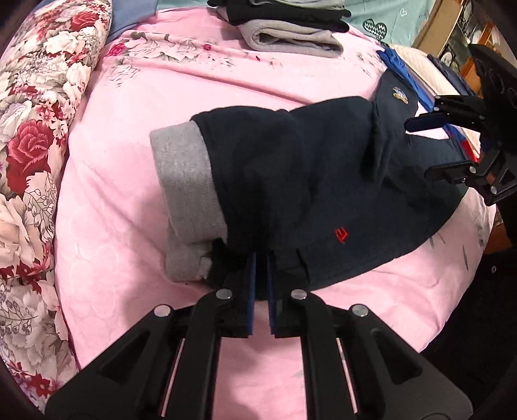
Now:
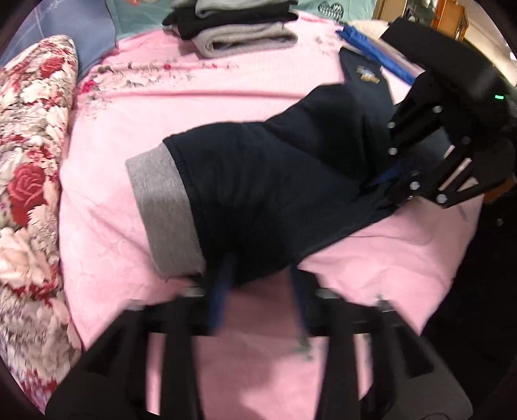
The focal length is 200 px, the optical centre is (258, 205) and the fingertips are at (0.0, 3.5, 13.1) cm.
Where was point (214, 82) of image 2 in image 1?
[254, 76]
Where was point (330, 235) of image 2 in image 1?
[350, 262]
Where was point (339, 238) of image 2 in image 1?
[359, 271]
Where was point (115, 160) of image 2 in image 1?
[134, 133]
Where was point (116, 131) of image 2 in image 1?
[140, 103]
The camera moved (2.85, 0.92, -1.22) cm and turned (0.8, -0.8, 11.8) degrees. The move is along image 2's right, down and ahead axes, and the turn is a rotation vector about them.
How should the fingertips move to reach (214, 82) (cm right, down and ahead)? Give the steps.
Same point in image 1: (254, 76)
Lens distortion: too large to triangulate
Depth by eye ≈ 26.0 cm
Right of the camera ≈ -6.8 cm
Down from the camera ≈ -19.0 cm
From the fingertips = (right, down, depth) − fingertips = (-6.8, -19.0, 26.0) − (0.0, 3.5, 13.1) = (-6.8, -22.5, 12.9) cm
If I closed now, would that point be between the fingertips? no
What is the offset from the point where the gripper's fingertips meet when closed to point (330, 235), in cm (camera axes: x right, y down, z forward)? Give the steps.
Same point in image 1: (350, 262)
Lens distortion: too large to triangulate
Depth by eye ≈ 14.2 cm
Right of the camera ≈ 5.4 cm
Down from the camera ≈ 2.2 cm
From the fingertips = (right, down, depth) − fingertips = (5.4, 2.2, 14.2) − (0.0, 3.5, 13.1) = (5.4, -1.3, 1.1) cm
If I closed now, would that point be between the fingertips? no
